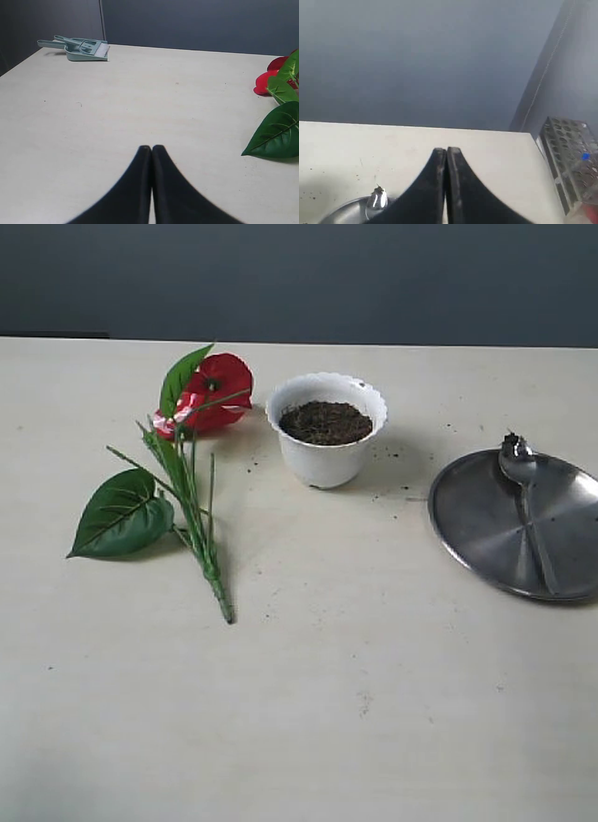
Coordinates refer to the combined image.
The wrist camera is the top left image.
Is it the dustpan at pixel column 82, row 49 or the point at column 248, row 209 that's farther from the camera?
dustpan at pixel column 82, row 49
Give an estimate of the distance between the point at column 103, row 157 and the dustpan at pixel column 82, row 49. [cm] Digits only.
35.2
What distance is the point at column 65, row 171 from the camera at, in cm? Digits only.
30.8
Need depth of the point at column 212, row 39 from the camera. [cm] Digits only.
74.0
